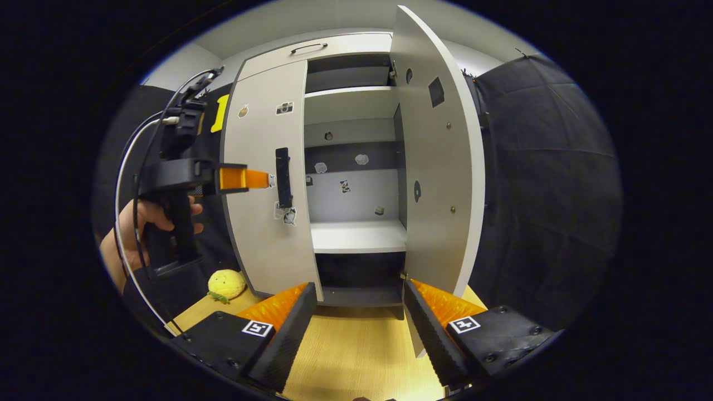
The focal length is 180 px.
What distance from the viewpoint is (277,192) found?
34.5cm

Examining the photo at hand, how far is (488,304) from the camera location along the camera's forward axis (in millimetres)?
689

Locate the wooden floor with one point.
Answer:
(357, 346)

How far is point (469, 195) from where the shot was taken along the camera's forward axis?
13.4cm

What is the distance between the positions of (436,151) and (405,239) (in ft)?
1.008

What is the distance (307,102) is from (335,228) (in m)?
0.448

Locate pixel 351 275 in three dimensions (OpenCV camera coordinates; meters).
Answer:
(-0.024, 0.291, 0.604)

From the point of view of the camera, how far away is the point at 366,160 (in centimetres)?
60.8

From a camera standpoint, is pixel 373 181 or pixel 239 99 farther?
pixel 373 181

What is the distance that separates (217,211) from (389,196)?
0.871 metres

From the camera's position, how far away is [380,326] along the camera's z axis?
45.0 cm

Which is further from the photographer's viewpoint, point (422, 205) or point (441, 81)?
point (422, 205)

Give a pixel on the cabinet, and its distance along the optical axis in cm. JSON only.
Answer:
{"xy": [255, 215], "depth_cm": 35.9}

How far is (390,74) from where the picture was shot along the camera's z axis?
32.4cm

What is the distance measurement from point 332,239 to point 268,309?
38.9 centimetres

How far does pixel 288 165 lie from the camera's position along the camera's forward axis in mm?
323

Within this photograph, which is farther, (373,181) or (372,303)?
(373,181)

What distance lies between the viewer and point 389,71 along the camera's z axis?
1.402 feet

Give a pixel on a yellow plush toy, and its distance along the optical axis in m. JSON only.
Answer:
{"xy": [226, 283], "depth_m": 0.500}

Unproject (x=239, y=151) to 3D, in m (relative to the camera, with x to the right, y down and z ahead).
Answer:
(-0.258, -0.131, 0.310)
